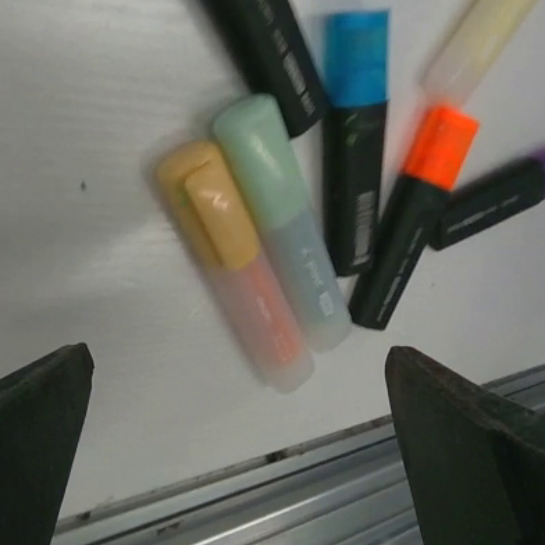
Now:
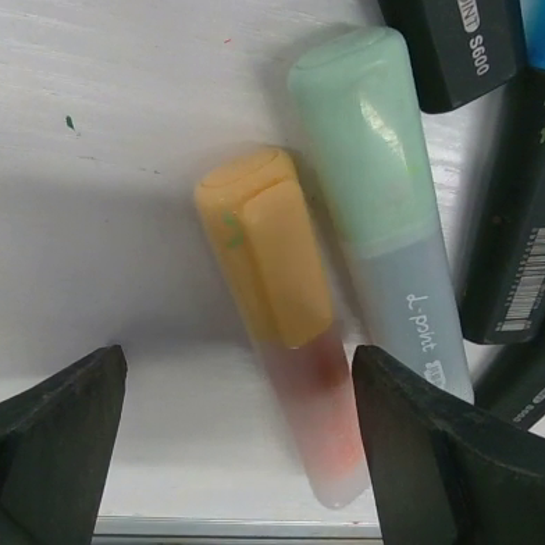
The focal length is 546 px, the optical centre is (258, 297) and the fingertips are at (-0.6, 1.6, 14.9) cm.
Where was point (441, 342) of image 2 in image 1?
[325, 279]
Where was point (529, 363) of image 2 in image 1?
[374, 280]
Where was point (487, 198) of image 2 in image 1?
[325, 182]
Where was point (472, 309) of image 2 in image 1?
[335, 254]
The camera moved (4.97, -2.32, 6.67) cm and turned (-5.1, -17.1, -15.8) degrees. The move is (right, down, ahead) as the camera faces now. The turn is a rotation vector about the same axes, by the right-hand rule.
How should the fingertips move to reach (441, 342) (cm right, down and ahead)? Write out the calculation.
Same point in image 1: (325, 279)
Lens distortion: small
Corrected for the turn = (325, 279) rotated by (5.1, 17.1, 15.8) degrees = (511, 271)
Shift in y = 271 - 342 = -71 px
Pixels from centre = 271 - 297 = -26 px
Depth = (focal length × move down - pixels from centre × move ahead) / shift = (546 × (-2.32) - (-26) × 6.67) / (-71) = (-1266.72 - (-173.42)) / (-71) = -1093.3 / (-71) = 15.4 cm
Right of the camera = (x - centre x) × depth / focal length = (441 - 258) × 15.4 / 546 = 5.2 cm
Down from the camera = (y - centre y) × depth / focal length = (342 - 297) × 15.4 / 546 = 1.3 cm
Offset = (right, down, depth) - fingertips = (5.2, 1.3, 15.4) - (-0.6, 1.6, 14.9) = (5.8, -0.3, 0.5) cm
Between the fingers? no
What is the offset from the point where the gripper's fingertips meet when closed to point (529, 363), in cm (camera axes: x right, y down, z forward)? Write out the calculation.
Same point in image 1: (374, 280)
Lens distortion: small
Corrected for the turn = (374, 280) rotated by (5.1, 17.1, 15.8) degrees = (568, 287)
Shift in y = 287 - 363 = -76 px
Pixels from centre = 287 - 297 = -10 px
Depth = (focal length × move down - pixels from centre × move ahead) / shift = (546 × (-2.32) - (-10) × 6.67) / (-76) = (-1266.72 - (-66.7)) / (-76) = -1200.02 / (-76) = 15.8 cm
Right of the camera = (x - centre x) × depth / focal length = (529 - 258) × 15.8 / 546 = 7.8 cm
Down from the camera = (y - centre y) × depth / focal length = (363 - 297) × 15.8 / 546 = 1.9 cm
Offset = (right, down, depth) - fingertips = (7.8, 1.9, 15.8) - (-0.6, 1.6, 14.9) = (8.4, 0.3, 0.9) cm
Between the fingers? no
